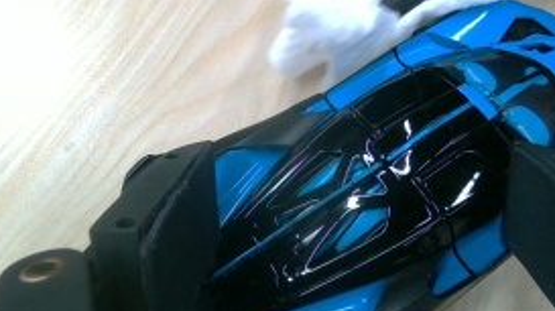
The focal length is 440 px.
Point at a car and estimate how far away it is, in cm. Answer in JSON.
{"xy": [358, 181], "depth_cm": 8.8}
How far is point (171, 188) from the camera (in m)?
0.075
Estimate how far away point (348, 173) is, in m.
0.090
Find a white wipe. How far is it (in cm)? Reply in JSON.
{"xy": [342, 29], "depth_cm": 13.4}
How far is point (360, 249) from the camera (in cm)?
8.4
